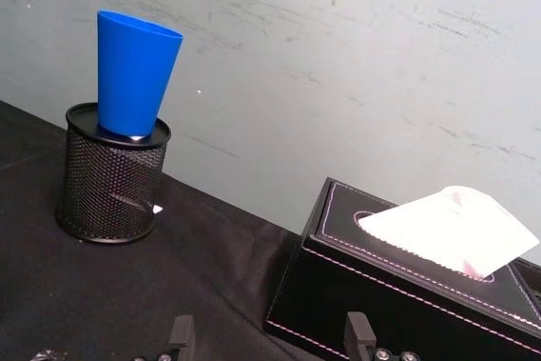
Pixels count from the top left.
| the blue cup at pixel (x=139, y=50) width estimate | 50 millimetres |
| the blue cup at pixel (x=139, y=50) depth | 258 millimetres |
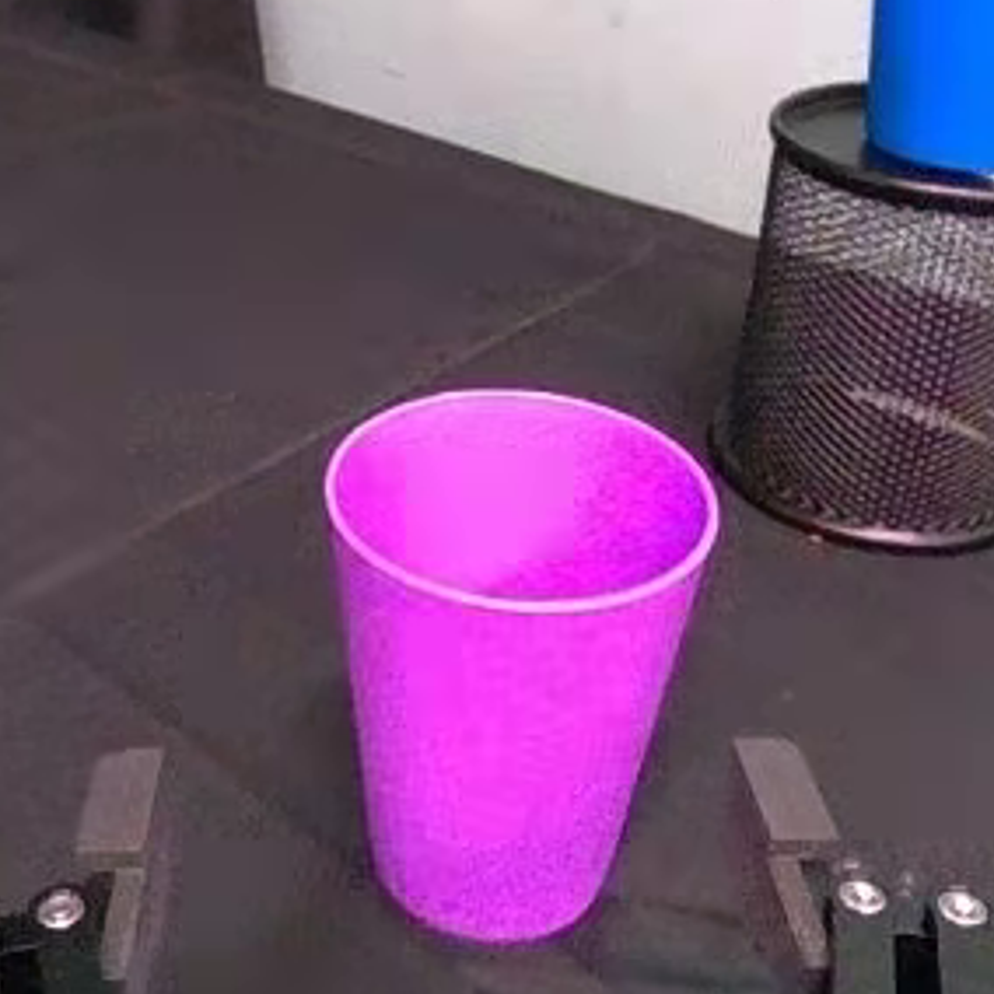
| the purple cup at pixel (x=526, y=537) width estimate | 52 millimetres |
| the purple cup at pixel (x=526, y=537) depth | 262 millimetres |
